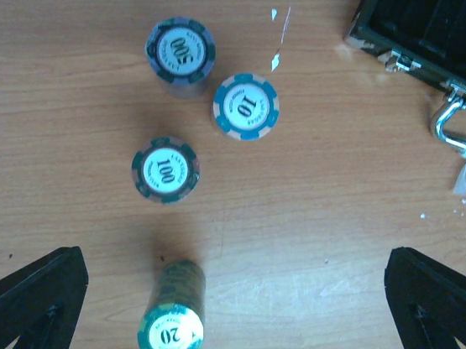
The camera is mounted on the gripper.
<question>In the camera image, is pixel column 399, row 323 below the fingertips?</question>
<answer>yes</answer>
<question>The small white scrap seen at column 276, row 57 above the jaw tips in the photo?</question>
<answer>yes</answer>
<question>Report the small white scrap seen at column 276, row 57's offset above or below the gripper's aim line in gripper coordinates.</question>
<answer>up: 2.7 cm</answer>
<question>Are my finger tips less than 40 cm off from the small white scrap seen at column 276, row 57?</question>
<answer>yes</answer>
